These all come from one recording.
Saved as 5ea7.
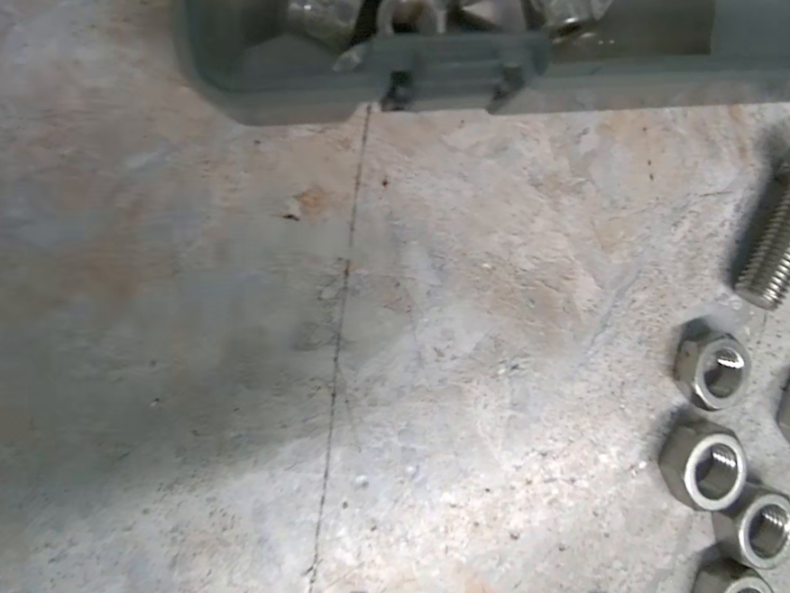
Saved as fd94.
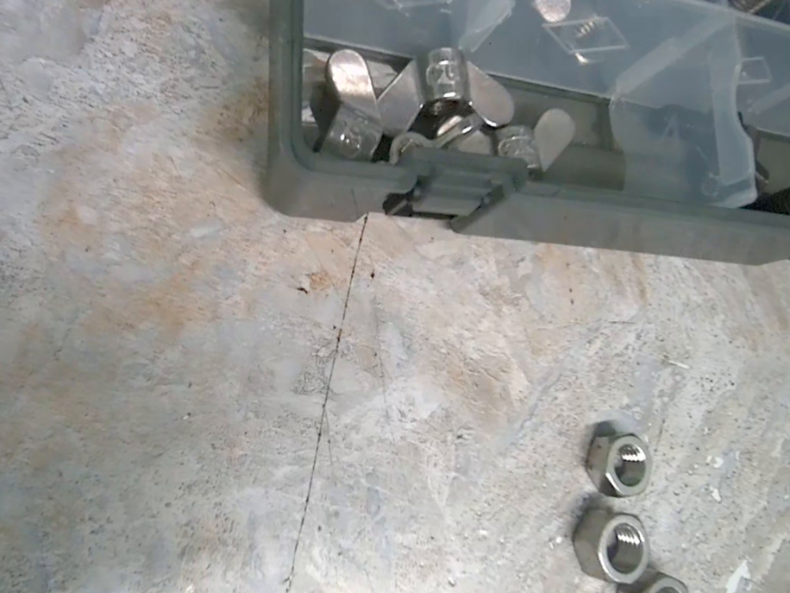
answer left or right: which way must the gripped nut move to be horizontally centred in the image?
left

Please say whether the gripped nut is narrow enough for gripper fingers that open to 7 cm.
Yes.

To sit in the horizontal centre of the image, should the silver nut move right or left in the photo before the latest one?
left

